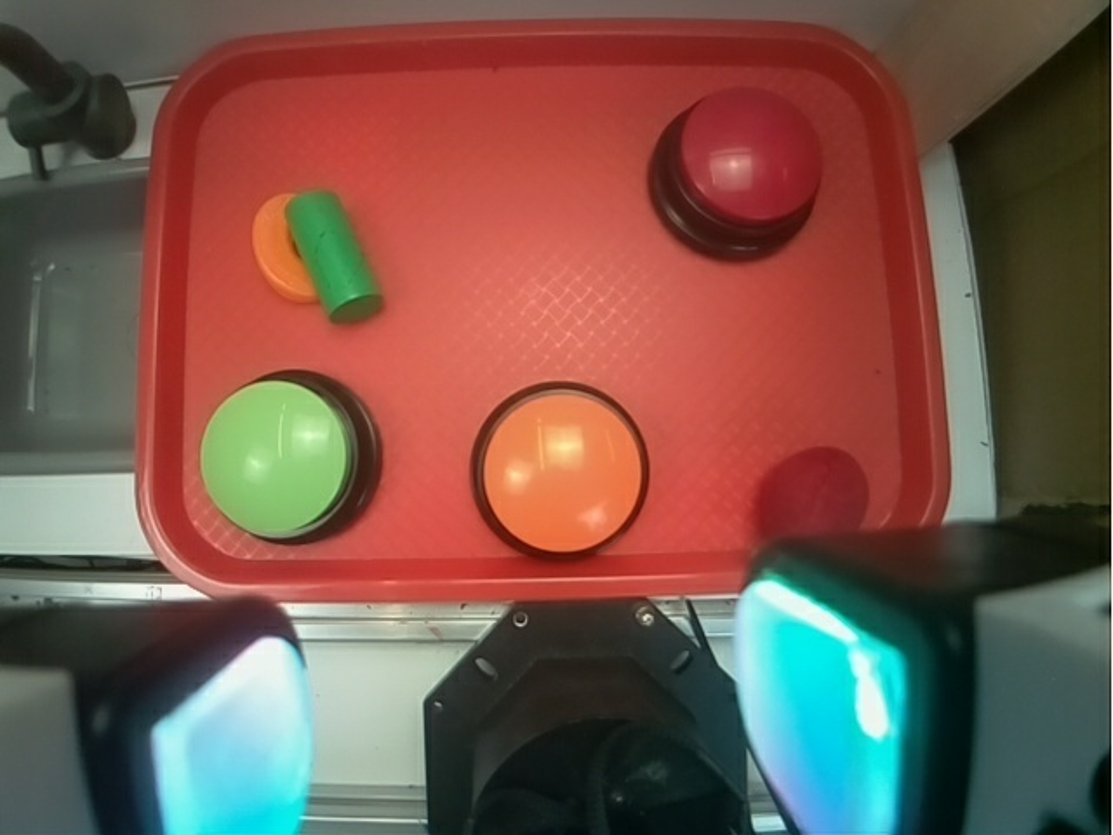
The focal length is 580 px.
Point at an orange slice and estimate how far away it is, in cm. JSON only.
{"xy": [275, 249], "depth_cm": 27.9}
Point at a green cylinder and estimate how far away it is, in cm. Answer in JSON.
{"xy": [334, 253], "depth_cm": 27.1}
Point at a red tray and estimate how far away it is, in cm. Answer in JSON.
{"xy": [538, 53], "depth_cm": 29.5}
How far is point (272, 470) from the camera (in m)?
0.249
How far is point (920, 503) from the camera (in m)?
0.279
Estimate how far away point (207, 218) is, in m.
0.293
